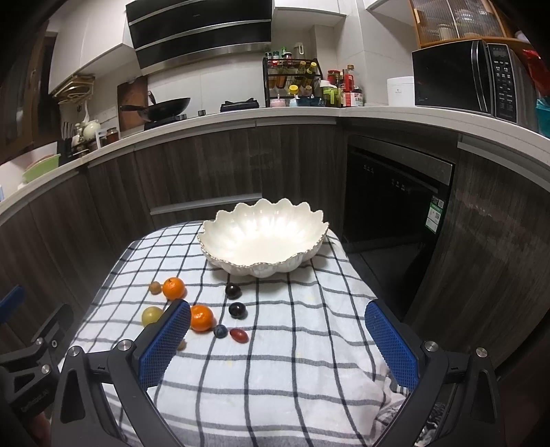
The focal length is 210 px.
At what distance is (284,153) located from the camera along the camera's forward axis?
0.888 m

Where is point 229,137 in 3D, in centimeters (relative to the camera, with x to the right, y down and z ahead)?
(-20.7, -42.7, 82.0)

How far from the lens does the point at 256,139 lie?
840mm

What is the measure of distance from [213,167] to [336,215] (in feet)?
2.143

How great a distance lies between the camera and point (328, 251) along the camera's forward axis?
46.0 centimetres

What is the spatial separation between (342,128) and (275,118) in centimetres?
31.0

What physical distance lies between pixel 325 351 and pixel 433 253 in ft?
1.275

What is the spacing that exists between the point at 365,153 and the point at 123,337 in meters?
0.904

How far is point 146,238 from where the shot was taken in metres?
0.570

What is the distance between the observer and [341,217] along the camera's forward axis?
1.076 m

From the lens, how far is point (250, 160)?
0.887 m

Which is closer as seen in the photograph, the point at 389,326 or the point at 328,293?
the point at 389,326

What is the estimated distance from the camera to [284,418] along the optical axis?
0.587 feet

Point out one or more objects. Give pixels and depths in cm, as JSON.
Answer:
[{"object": "checked cloth", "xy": [275, 344], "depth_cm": 28.0}, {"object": "white scalloped bowl", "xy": [263, 241], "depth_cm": 52.1}, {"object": "red grape", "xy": [238, 335], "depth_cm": 28.6}]

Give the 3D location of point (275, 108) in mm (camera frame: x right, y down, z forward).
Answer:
(-10, -528, 756)

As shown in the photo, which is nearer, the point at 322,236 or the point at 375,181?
the point at 322,236

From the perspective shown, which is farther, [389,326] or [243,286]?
[243,286]

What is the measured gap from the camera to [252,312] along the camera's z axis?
33.8 centimetres
